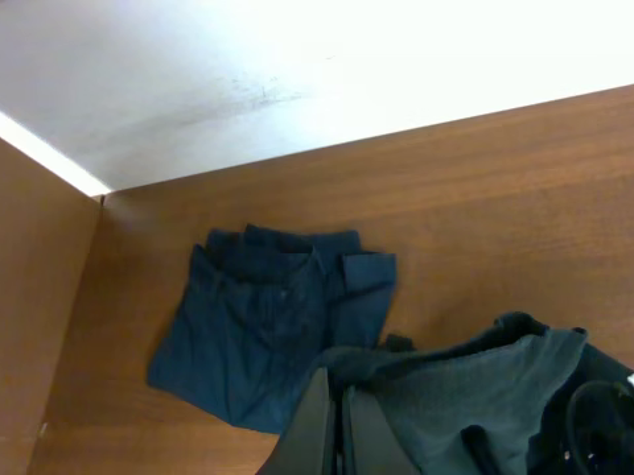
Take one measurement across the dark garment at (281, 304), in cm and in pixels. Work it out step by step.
True span ~ 25.6 cm
Edges: (236, 425), (307, 237)
Span in the image = sqrt((307 - 236)**2 + (425 - 237)**2) = 201 px
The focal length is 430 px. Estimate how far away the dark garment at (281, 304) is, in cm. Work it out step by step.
Distance = focal length * true span / span in the image = 430 * 25.6 / 201 = 54.8 cm
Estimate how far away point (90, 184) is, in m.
0.80
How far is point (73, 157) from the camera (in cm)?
73.7
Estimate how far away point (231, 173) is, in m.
0.76
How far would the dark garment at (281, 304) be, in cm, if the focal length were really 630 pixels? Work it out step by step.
Distance = focal length * true span / span in the image = 630 * 25.6 / 201 = 80.2 cm
